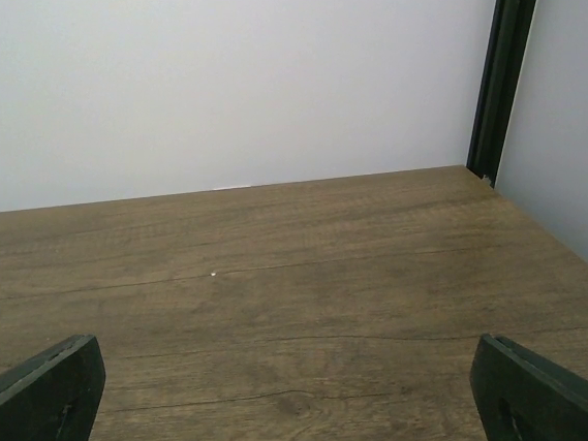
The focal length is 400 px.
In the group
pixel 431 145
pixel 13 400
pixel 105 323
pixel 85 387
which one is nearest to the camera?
pixel 13 400

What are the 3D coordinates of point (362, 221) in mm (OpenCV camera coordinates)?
(68, 1, 407)

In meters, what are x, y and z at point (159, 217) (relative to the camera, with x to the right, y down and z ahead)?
(-0.146, -0.003, 0.435)

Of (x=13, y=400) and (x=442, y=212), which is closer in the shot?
(x=13, y=400)

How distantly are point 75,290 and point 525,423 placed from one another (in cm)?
33.9

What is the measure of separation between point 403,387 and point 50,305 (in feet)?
0.90

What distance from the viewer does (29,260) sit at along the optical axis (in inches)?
14.69

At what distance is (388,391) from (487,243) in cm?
18.9

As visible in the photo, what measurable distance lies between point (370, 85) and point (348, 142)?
0.07 meters

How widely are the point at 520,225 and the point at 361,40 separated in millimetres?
259

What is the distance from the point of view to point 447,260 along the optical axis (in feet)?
1.13

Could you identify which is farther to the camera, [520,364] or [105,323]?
[105,323]

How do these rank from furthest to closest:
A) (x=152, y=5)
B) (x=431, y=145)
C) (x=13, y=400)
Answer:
(x=431, y=145) > (x=152, y=5) > (x=13, y=400)

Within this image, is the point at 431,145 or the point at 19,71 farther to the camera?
the point at 431,145

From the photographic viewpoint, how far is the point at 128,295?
322mm

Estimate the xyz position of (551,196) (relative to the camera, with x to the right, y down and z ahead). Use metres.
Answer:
(0.275, -0.025, 0.436)

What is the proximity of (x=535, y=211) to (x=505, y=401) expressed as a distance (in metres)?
0.44

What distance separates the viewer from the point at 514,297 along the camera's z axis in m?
0.30

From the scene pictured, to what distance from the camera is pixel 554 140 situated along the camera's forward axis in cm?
42.5

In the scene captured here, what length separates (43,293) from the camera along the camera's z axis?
32.9cm

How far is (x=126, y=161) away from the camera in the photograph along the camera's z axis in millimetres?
491

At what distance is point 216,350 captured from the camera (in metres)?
0.27

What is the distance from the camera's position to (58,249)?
387mm
